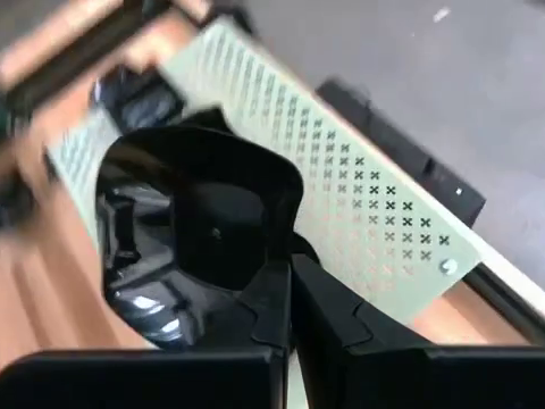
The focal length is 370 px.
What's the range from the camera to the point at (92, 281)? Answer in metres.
0.430 m
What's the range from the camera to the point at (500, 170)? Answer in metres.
1.271 m
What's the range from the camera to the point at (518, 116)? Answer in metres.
1.335 m
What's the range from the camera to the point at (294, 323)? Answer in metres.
0.092 m
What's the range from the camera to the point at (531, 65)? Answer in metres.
1.404 m
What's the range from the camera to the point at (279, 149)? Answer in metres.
0.292 m
